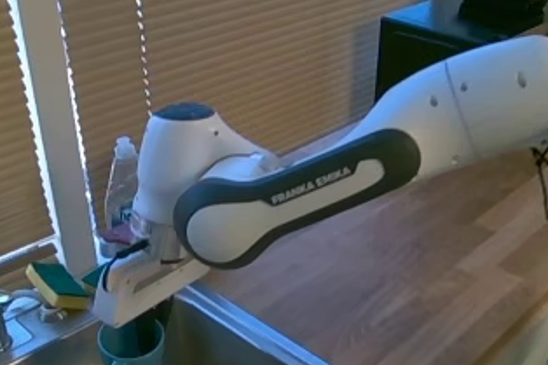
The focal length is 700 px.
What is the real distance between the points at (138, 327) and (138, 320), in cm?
1.3
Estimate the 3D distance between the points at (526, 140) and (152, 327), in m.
0.52
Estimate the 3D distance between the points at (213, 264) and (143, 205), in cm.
14.2
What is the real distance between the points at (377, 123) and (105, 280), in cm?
35.8
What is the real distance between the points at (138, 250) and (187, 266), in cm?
10.6
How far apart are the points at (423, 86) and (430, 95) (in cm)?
1.4
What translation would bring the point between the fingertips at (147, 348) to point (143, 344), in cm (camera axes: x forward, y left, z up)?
-1.6, 0.2, 0.8
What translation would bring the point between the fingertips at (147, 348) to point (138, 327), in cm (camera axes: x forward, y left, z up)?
-2.7, 0.8, 3.3
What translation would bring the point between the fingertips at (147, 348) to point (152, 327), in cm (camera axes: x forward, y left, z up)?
-3.3, -1.2, 3.4
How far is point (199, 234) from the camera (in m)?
0.72
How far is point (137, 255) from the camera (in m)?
0.84
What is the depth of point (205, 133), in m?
0.79
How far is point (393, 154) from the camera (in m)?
0.68
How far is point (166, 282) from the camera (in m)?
0.90
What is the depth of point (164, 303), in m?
0.93
